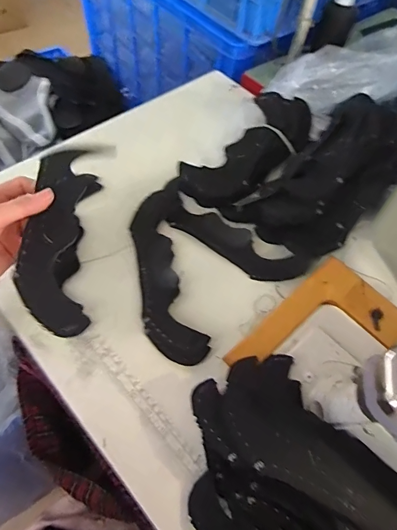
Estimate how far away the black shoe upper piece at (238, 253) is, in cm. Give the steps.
Edges: (172, 362), (296, 255)
Actual span: about 20.7 cm
Span in pixels = sqrt((296 - 172)^2 + (362 - 255)^2) = 164 px
Focal length: about 380 px
Distance = focal length * actual span / span in pixels = 380 * 20.7 / 164 = 48.0 cm
